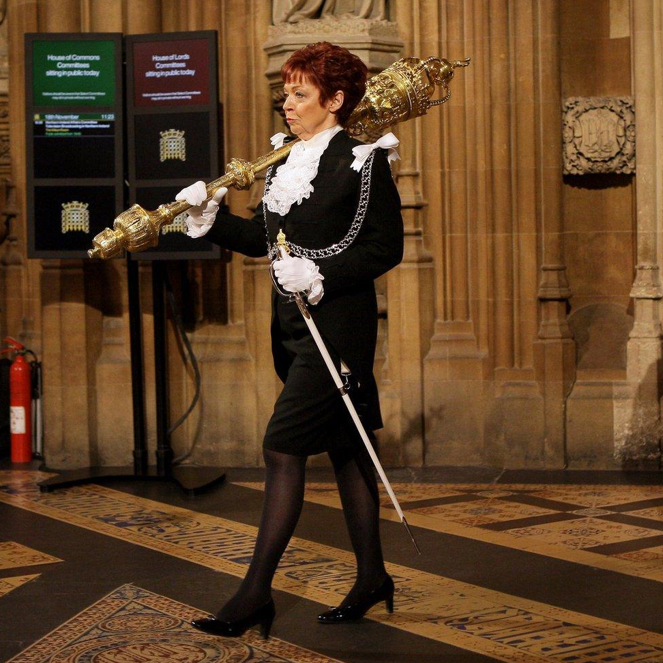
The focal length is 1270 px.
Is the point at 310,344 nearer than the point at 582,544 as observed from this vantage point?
Yes

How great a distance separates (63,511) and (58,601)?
1754mm

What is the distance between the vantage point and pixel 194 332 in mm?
7352

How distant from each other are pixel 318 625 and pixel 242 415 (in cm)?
347

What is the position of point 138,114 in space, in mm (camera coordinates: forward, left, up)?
(6535, 995, 1118)

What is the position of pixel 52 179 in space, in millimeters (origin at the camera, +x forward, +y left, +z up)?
(6590, 1450, 788)

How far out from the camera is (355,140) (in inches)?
151

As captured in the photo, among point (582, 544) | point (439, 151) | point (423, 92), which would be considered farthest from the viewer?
point (439, 151)

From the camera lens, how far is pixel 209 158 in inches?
255

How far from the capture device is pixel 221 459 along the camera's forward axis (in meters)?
7.21

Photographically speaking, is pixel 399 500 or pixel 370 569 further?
pixel 399 500

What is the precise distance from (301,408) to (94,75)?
138 inches

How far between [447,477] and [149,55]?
2.67 metres

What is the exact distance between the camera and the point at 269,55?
7.08 metres

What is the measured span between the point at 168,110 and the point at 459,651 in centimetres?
381

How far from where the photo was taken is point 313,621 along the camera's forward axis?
380 cm

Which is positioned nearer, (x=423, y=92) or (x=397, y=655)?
(x=397, y=655)

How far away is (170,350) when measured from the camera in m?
7.29

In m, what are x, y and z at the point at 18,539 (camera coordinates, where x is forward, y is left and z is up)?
(5.18, 1.28, -0.85)

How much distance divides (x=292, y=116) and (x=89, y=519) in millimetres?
2581

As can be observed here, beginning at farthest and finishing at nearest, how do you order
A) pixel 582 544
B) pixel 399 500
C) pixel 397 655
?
1. pixel 399 500
2. pixel 582 544
3. pixel 397 655

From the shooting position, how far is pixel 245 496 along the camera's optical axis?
6.16m

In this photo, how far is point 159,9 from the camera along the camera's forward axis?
729cm
